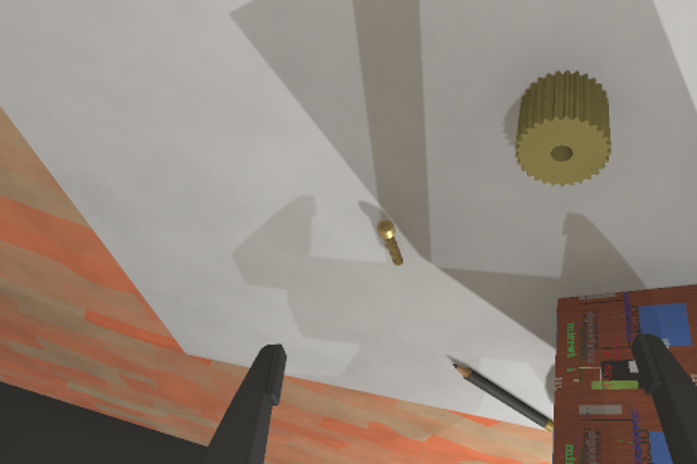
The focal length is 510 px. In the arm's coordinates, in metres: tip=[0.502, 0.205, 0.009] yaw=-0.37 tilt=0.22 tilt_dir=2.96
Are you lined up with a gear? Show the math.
Gear: pixel (563, 123)
Where the gripper would land: (491, 145)
Gap right in the image ≈ 0.020 m
Gap up in the image ≈ 0.031 m
Image right, in the arm's axes = (cos(yaw), sin(yaw)) = (cos(-0.37), sin(-0.37)) = (0.932, -0.362)
Image up, in the arm's axes = (-sin(yaw), cos(yaw)) = (0.362, 0.932)
Move = gap right × image right + gap up × image up = 0.020 × (0.932, -0.362) + 0.031 × (0.362, 0.932) = (0.030, 0.022) m
Goal = tip + move = (0.502, 0.205) + (0.030, 0.022) = (0.532, 0.227) m
Distance to move = √(0.030² + 0.022²) = 0.037 m
Lined up (within 0.02 m)? 0.037 ≥ 0.02, so no
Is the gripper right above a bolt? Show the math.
Bolt: pixel (393, 245)
Where the gripper would land: (491, 145)
Gap right in the image ≈ -0.038 m
Gap up in the image ≈ -0.062 m
Image right, in the arm's axes = (cos(yaw), sin(yaw)) = (cos(-0.37), sin(-0.37)) = (0.932, -0.362)
Image up, in the arm's axes = (-sin(yaw), cos(yaw)) = (0.362, 0.932)
Move = gap right × image right + gap up × image up = -0.038 × (0.932, -0.362) + (-0.062) × (0.362, 0.932) = (-0.058, -0.044) m
Goal = tip + move = (0.502, 0.205) + (-0.058, -0.044) = (0.444, 0.161) m
Distance to move = √((-0.058)² + (-0.044)²) = 0.073 m
Lined up (within 0.02 m)? 0.073 ≥ 0.02, so no
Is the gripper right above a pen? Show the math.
Pen: pixel (505, 397)
Where the gripper would land: (491, 145)
Gap right in the image ≈ 0.031 m
Gap up in the image ≈ -0.214 m
Image right, in the arm's axes = (cos(yaw), sin(yaw)) = (cos(-0.37), sin(-0.37)) = (0.932, -0.362)
Image up, in the arm's axes = (-sin(yaw), cos(yaw)) = (0.362, 0.932)
Move = gap right × image right + gap up × image up = 0.031 × (0.932, -0.362) + (-0.214) × (0.362, 0.932) = (-0.049, -0.211) m
Goal = tip + move = (0.502, 0.205) + (-0.049, -0.211) = (0.453, -0.006) m
Distance to move = √((-0.049)² + (-0.211)²) = 0.217 m
Lined up (within 0.02 m)? 0.217 ≥ 0.02, so no
